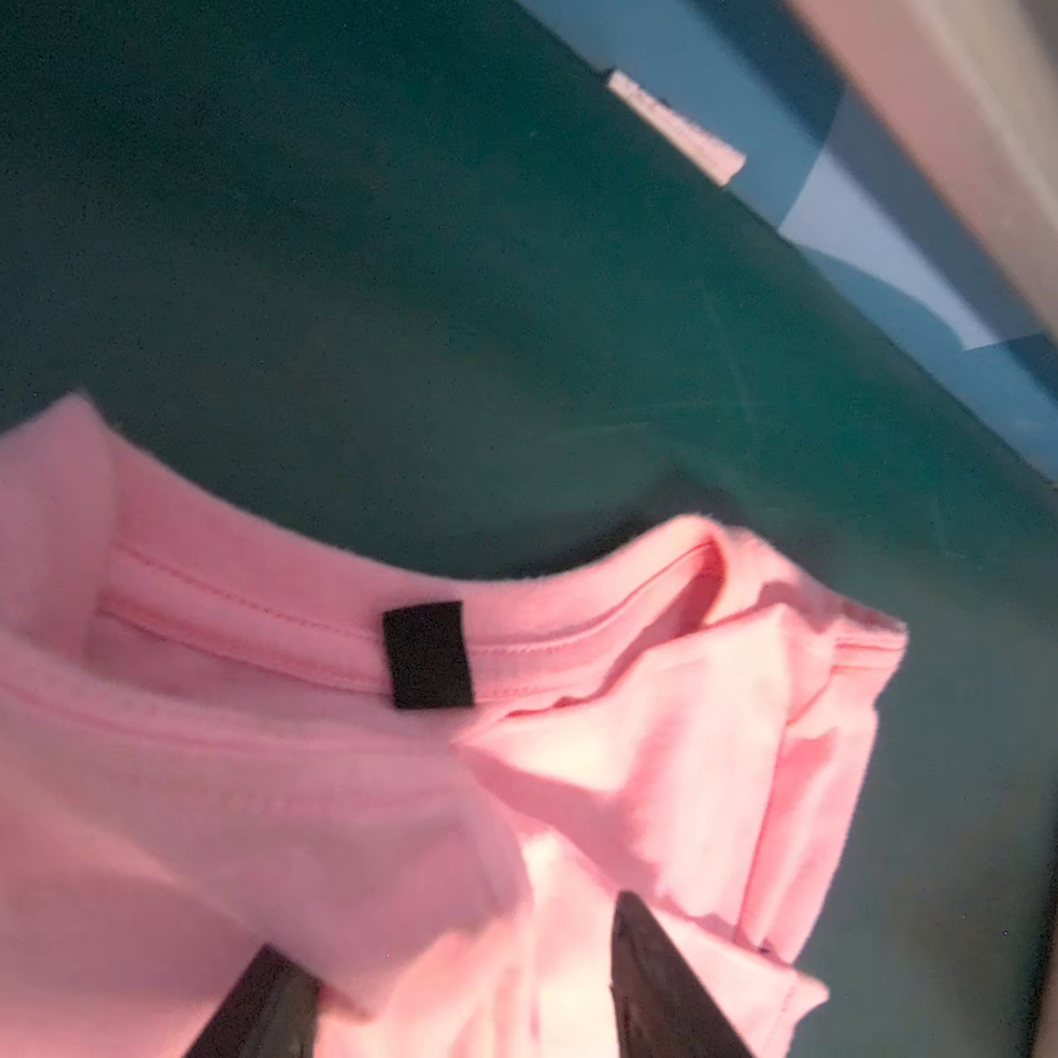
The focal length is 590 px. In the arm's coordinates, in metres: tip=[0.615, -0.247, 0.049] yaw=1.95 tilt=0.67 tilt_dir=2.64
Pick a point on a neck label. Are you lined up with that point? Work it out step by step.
Neck label: pixel (426, 653)
Spot straight below the gripper: (382, 800)
Error right in the picture ≈ 0.007 m
Error up in the picture ≈ 0.028 m
Picture right, in the arm's axes = (cos(yaw), sin(yaw)) = (cos(1.95), sin(1.95)) = (-0.370, 0.929)
Picture up, in the arm's axes = (-sin(yaw), cos(yaw)) = (-0.929, -0.370)
Move = error right × picture right + error up × picture up = 0.007 × (-0.370, 0.929) + 0.028 × (-0.929, -0.370) = (-0.029, -0.004) m
Goal = tip + move = (0.615, -0.247) + (-0.029, -0.004) = (0.586, -0.251) m
Distance to move = √((-0.029)² + (-0.004)²) = 0.029 m
Lined up (within 0.02 m)? 0.029 ≥ 0.02, so no
